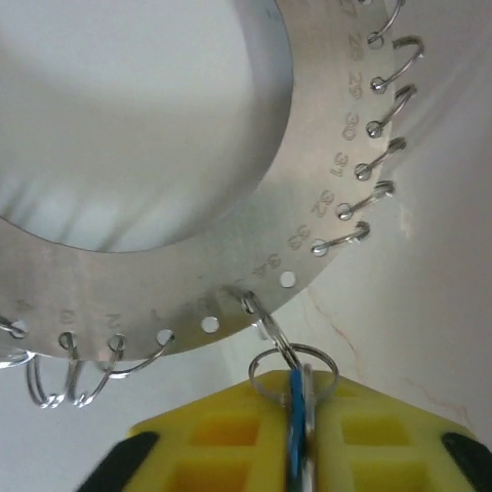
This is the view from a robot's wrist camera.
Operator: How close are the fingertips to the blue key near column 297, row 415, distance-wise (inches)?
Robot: Something like 1.0in.
